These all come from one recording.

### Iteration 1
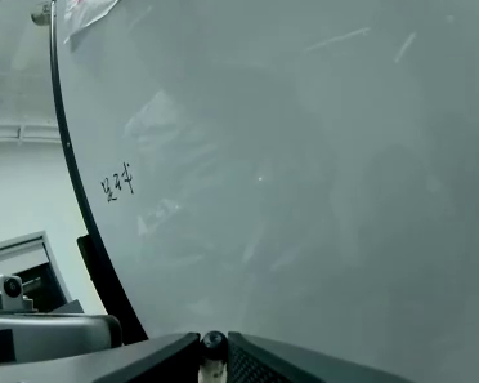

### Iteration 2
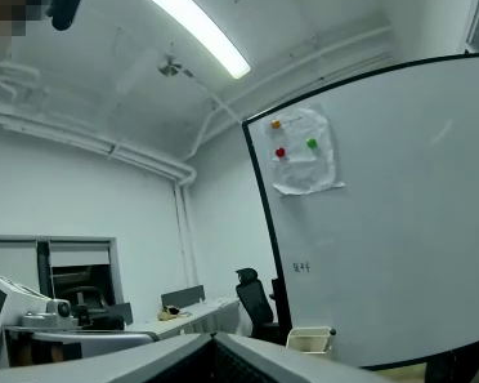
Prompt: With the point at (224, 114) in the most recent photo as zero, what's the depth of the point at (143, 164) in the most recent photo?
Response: Roughly -485 millimeters

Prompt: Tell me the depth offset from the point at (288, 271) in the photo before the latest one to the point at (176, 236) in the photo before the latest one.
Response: Roughly 27 millimeters

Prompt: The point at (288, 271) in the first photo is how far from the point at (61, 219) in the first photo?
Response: Roughly 2433 millimeters

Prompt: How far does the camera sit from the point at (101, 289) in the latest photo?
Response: Roughly 1718 millimeters

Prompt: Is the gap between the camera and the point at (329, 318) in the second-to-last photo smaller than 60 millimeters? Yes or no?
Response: No

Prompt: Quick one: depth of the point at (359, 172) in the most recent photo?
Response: Roughly 541 millimeters

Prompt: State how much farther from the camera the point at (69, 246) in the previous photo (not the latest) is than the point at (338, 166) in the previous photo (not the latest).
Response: Roughly 1424 millimeters

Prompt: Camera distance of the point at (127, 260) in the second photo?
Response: Roughly 1982 millimeters

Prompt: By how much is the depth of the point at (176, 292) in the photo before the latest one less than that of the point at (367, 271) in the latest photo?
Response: 313 millimeters

